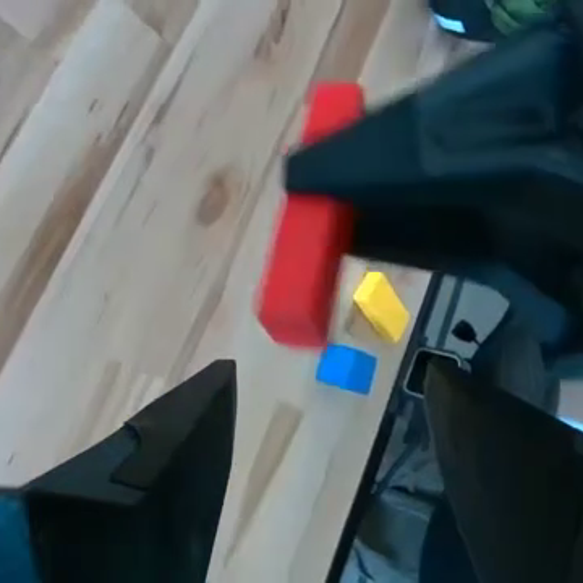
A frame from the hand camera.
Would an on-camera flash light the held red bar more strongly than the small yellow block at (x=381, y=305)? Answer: yes
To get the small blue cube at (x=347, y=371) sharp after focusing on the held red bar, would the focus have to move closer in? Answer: no
